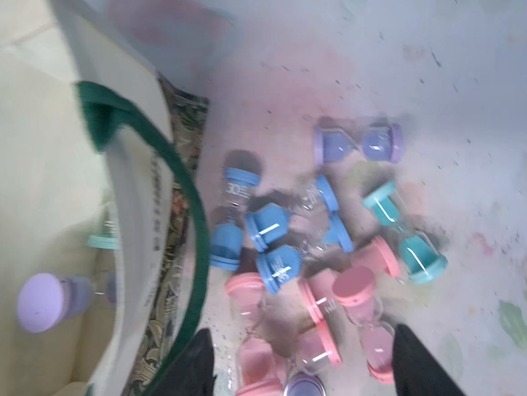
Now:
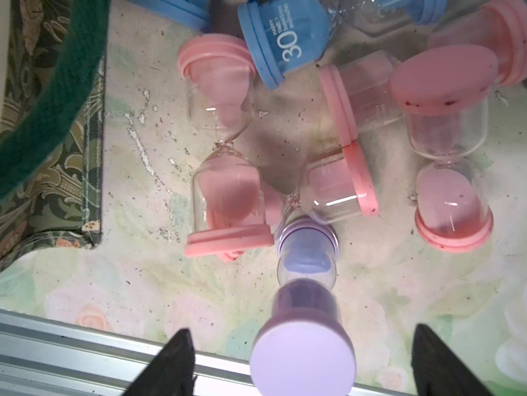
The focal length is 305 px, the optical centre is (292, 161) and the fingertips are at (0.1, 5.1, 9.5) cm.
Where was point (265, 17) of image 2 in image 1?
[269, 261]
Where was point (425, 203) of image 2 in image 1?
[367, 353]
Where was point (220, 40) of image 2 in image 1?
[247, 275]
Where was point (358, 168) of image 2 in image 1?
[325, 335]
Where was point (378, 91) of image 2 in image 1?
[328, 291]
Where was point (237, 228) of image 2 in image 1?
[261, 382]
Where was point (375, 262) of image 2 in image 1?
out of view
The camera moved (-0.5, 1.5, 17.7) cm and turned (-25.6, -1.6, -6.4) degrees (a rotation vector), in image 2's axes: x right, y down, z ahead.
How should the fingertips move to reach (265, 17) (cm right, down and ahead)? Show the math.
In image 1: (269, 261)
Lens distortion: small, but non-square pixels can throw off triangulation
Estimated depth ≈ 15.4 cm
Right of the camera ≈ -1.4 cm
Down from the camera ≈ -6.8 cm
Offset = (right, down, depth) - fingertips = (-1.4, -6.8, 15.4) - (0.1, 5.1, 9.5) = (-1.5, -11.9, 5.9) cm
Between the fingers? no
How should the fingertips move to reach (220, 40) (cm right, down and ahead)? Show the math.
In image 1: (247, 275)
Lens distortion: small, but non-square pixels can throw off triangulation
Estimated depth ≈ 15.6 cm
Right of the camera ≈ -3.7 cm
Down from the camera ≈ -5.7 cm
Offset = (right, down, depth) - fingertips = (-3.7, -5.7, 15.6) - (0.1, 5.1, 9.5) = (-3.8, -10.8, 6.1) cm
Between the fingers? no
